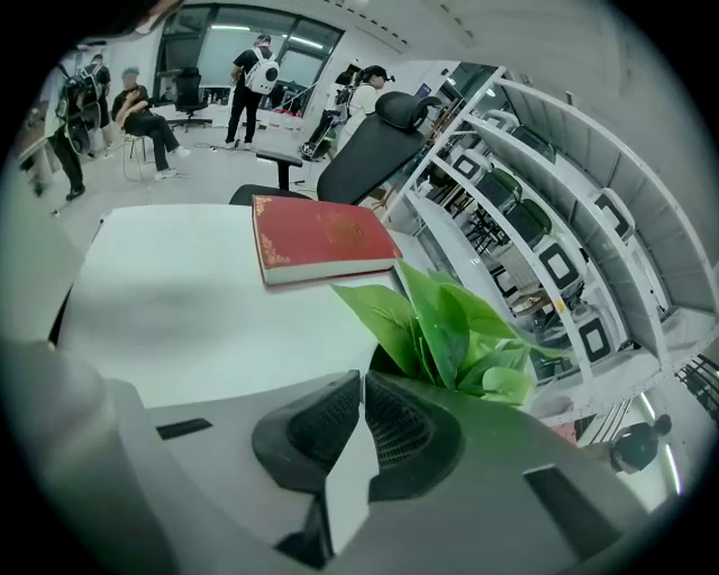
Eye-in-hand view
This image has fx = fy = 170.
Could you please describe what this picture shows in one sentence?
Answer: A fisheye view from a gripper shows a red book and a green leafy plant by a white tabletop, with an office chair, white shelving and several people in the room behind.
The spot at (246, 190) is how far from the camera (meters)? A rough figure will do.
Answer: 0.68 metres
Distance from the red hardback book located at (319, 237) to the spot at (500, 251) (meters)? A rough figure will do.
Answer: 2.93 metres
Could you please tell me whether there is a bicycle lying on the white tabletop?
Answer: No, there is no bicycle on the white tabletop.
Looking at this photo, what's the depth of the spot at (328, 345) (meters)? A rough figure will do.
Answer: 0.24 metres
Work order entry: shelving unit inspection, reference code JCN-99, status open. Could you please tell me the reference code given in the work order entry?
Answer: The reference code is JCN-99.
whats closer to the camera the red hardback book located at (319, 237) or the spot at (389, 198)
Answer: the red hardback book located at (319, 237)
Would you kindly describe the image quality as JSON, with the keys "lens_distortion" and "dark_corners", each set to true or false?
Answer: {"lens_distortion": true, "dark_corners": true}
